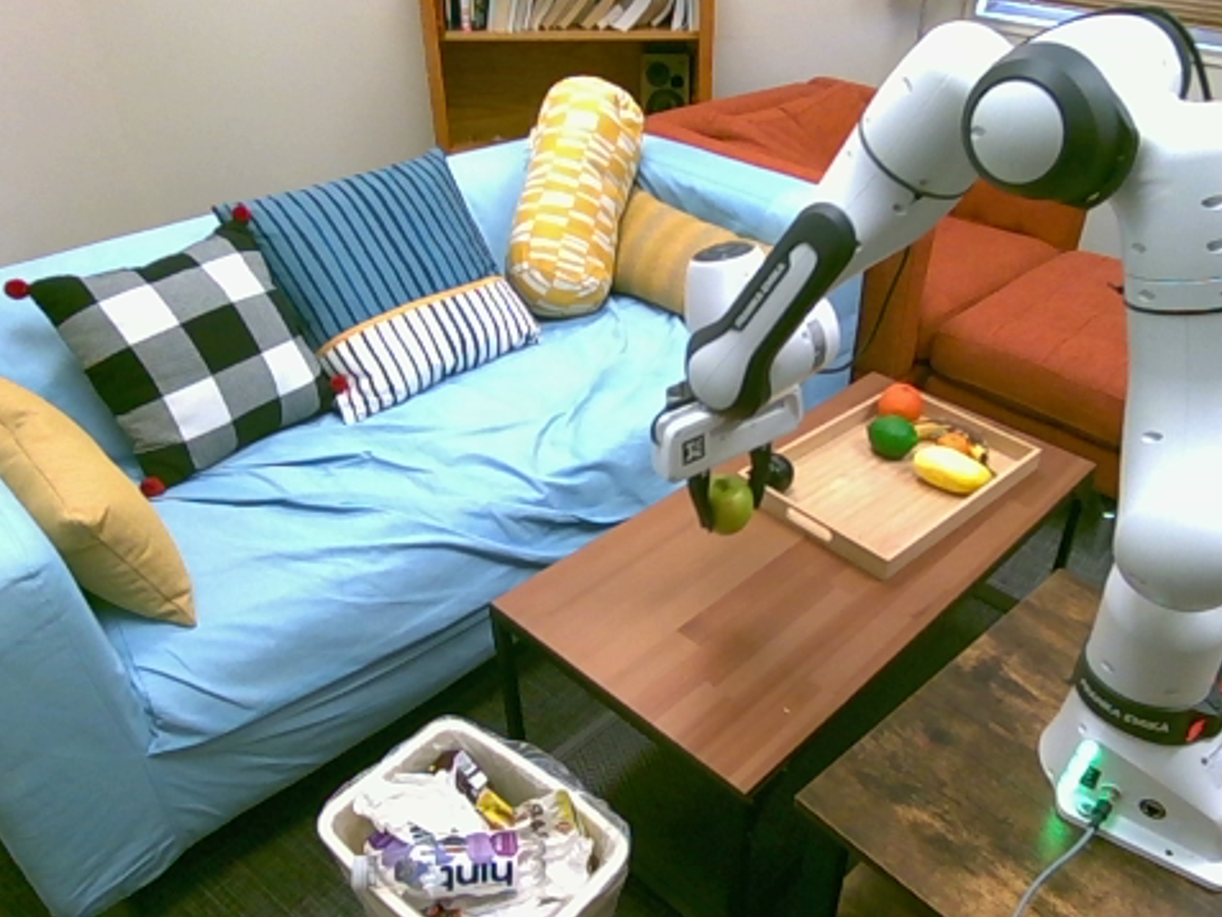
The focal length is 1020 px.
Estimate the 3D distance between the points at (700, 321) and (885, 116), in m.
0.31
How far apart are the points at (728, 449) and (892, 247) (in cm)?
36.7
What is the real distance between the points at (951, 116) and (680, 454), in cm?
48.0
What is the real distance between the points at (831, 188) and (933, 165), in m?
0.09
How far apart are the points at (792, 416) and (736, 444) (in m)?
0.09
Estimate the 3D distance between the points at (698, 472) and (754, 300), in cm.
29.1
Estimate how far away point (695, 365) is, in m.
1.00
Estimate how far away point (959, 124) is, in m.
0.80
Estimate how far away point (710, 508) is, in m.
1.22
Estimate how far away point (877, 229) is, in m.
0.86
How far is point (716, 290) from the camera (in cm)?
105.4
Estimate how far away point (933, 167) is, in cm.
82.7
